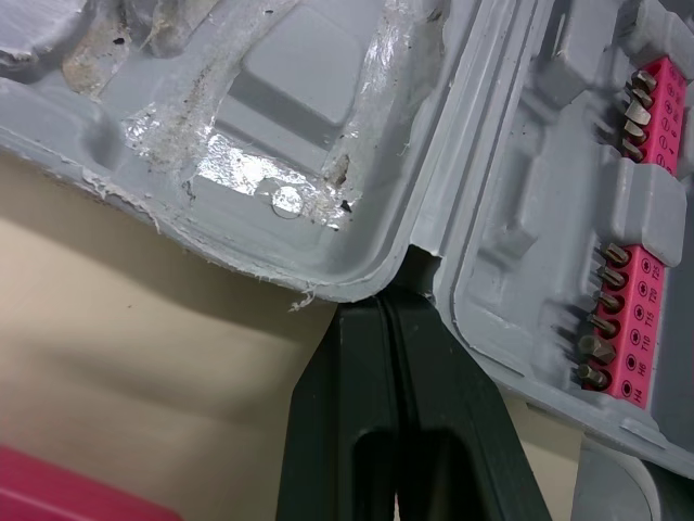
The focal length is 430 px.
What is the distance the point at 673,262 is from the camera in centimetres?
12.8

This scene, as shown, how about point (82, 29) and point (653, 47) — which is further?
point (653, 47)

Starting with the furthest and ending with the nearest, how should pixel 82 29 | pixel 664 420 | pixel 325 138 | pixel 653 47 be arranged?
pixel 653 47 → pixel 664 420 → pixel 325 138 → pixel 82 29

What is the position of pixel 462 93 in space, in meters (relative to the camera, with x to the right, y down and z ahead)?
(0.031, -0.044, 0.112)

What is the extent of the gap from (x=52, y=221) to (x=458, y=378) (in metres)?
0.08

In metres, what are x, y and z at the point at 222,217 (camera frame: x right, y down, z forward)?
(-0.026, -0.010, 0.092)

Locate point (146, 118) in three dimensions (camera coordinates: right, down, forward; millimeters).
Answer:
(-41, -30, 90)

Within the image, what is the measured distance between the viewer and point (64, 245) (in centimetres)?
8.9

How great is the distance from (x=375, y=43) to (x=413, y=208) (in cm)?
5.1

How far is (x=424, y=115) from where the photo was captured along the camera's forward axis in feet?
0.36

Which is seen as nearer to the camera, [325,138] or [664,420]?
[325,138]

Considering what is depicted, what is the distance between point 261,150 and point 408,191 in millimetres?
35

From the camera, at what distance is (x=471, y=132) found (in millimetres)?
109

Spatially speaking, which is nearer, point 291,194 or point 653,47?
point 291,194

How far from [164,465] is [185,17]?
98 mm

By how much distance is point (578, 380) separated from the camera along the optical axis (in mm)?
122

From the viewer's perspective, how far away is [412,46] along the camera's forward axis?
11.8 cm

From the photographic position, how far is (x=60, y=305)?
8.9 centimetres

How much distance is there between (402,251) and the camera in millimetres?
91

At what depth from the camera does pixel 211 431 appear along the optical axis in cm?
9.5

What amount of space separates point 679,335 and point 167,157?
0.529 ft

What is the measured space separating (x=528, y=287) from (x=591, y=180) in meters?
0.05

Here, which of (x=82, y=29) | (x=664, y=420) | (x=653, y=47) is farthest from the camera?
(x=653, y=47)
